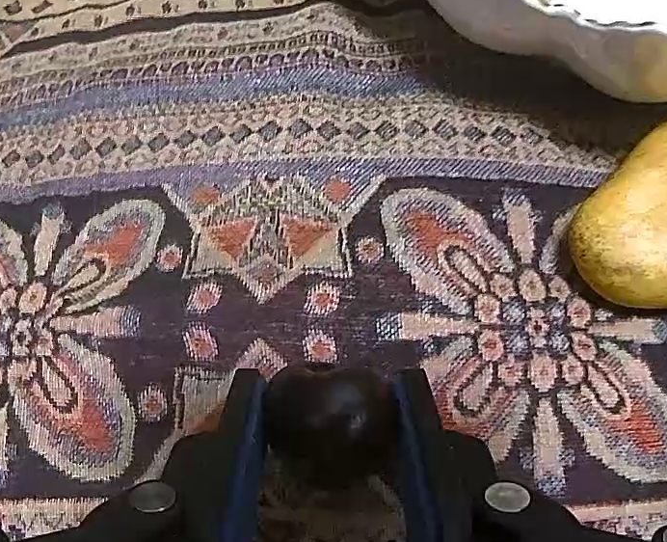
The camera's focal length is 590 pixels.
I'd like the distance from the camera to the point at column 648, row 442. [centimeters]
14.5 cm

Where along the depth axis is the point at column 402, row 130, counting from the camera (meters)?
0.194 m

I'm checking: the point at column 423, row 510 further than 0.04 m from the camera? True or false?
true

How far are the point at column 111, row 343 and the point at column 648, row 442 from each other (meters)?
0.153 m

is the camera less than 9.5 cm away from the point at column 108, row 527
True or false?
true

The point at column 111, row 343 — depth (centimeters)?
15.9 cm

